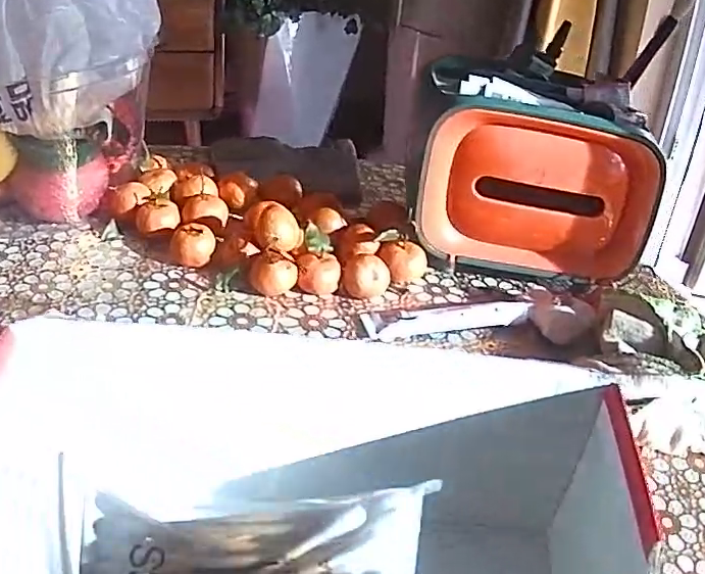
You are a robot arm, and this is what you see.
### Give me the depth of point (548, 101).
0.560 meters

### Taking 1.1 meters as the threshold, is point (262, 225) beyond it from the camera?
No

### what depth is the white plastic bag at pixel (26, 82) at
0.521 meters

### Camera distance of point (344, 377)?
0.339 meters

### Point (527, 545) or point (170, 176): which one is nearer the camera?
Point (527, 545)

